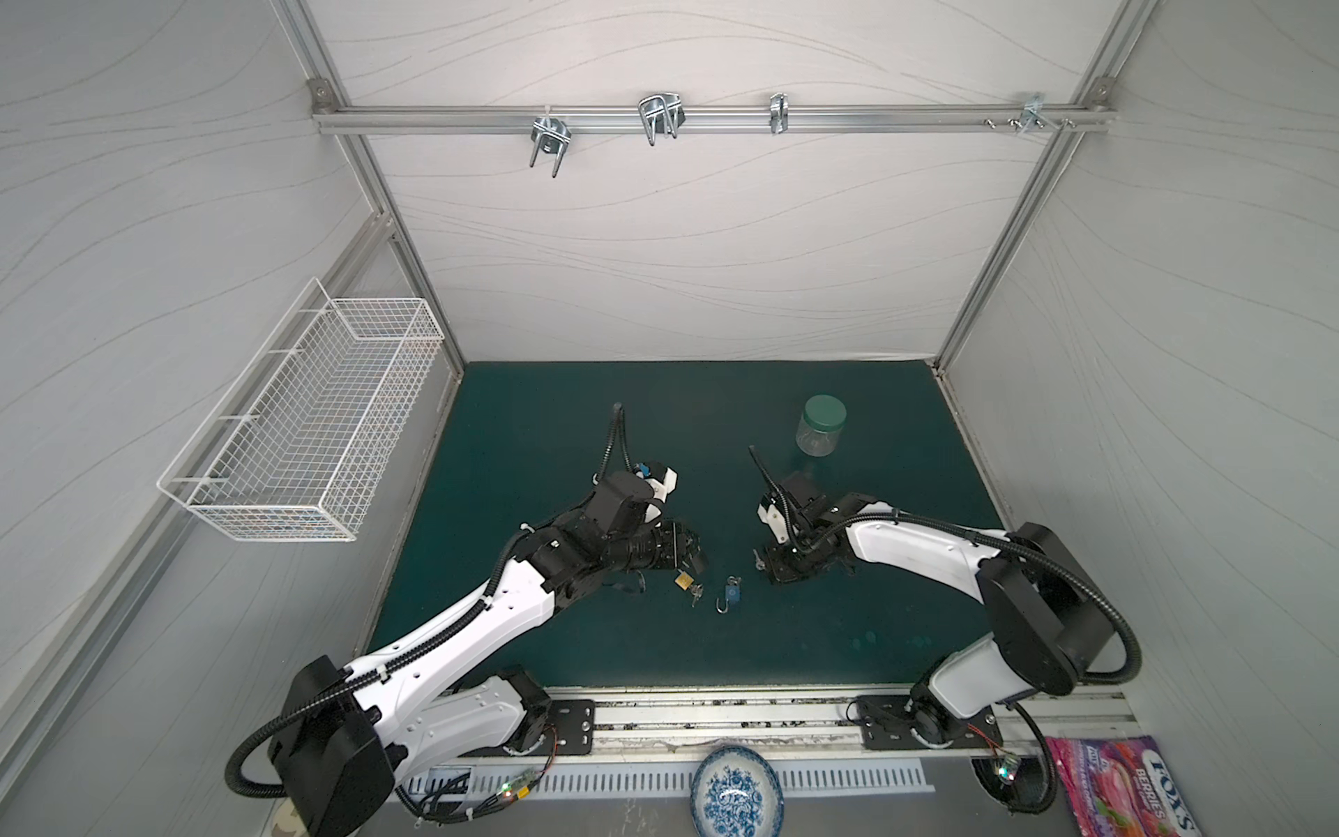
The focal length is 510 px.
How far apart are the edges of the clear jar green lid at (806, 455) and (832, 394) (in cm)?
14.7
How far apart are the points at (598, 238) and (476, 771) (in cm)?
91.1
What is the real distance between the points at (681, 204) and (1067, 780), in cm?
107.4
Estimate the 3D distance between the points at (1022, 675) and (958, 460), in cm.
67.9
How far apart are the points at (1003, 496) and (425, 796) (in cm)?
114.6
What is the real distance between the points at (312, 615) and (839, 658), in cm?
81.4
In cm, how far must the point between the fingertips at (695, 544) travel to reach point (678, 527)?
10.6
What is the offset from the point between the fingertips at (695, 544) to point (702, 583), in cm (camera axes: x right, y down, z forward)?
1.5, 10.0, 12.1
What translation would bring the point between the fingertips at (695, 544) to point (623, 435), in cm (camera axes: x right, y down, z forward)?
-10.0, -16.7, -6.7
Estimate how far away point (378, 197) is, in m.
0.915
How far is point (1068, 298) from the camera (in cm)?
89.2
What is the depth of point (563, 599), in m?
0.545
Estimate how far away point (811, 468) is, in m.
1.111
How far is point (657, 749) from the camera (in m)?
0.741
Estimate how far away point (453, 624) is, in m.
0.467
